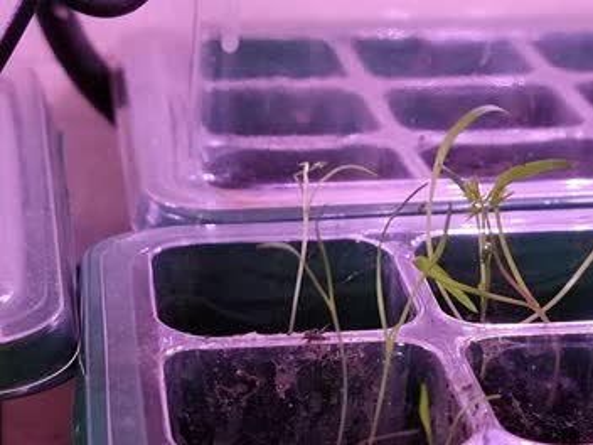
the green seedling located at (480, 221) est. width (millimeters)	23
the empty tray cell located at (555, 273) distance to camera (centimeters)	27.9
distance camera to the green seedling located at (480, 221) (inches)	10.6
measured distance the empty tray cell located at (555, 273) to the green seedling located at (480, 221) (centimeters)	1.7
